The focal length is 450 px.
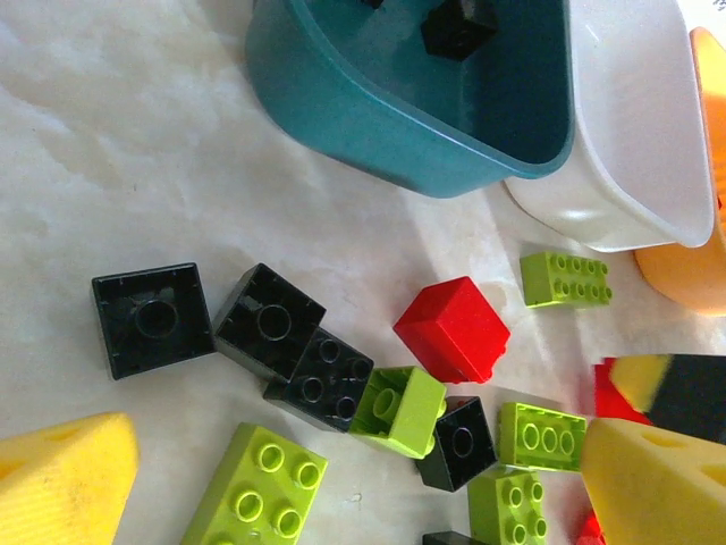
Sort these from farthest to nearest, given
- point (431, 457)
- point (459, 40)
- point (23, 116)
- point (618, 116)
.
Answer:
1. point (618, 116)
2. point (459, 40)
3. point (431, 457)
4. point (23, 116)

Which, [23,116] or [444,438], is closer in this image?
[23,116]

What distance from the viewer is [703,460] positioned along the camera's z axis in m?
0.071

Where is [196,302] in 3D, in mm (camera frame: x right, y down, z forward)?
(-53, 9, 149)

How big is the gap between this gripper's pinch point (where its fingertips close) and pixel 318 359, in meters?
0.077

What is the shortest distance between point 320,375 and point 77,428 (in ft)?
0.323

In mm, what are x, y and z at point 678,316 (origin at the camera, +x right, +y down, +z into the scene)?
(285, 35, 389)

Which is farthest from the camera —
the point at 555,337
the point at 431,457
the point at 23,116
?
the point at 555,337

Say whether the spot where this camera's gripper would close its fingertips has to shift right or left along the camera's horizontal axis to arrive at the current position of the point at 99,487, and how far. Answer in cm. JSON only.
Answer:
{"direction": "left", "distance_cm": 4.8}

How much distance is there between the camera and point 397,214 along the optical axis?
236 mm

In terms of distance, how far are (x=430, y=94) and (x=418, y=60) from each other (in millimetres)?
22

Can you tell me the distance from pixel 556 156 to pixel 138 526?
0.225 m

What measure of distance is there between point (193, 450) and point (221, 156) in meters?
0.117

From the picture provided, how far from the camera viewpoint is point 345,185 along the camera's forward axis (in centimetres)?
22.1

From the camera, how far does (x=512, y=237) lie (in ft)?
0.933

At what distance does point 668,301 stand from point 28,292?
0.449 meters

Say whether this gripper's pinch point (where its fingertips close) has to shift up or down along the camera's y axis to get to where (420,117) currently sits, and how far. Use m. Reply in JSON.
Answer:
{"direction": "up", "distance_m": 0.092}

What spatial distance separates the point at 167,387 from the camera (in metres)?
0.159

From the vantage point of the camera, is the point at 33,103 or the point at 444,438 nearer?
the point at 33,103

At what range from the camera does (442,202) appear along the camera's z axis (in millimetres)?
256

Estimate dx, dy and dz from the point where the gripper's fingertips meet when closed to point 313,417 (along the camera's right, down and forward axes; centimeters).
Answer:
(-1.6, 1.9, 7.3)

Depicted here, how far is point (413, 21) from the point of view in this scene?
27.1cm

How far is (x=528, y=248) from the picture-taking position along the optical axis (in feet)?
0.956

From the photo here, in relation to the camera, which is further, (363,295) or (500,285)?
(500,285)

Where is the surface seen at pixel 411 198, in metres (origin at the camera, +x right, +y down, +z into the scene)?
(0.030, -0.043, 0.244)

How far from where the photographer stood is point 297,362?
163 mm

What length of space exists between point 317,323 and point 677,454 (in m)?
0.120
